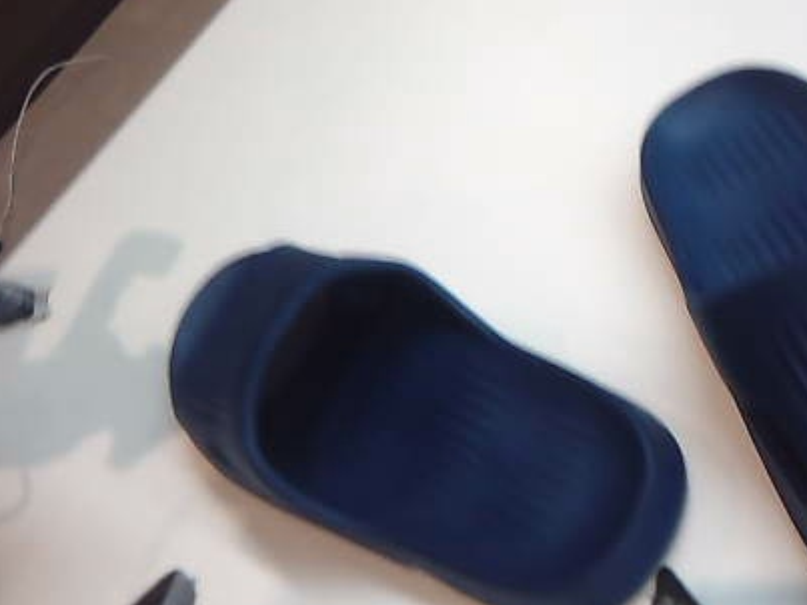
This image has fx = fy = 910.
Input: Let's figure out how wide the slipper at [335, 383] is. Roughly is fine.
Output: about 10cm
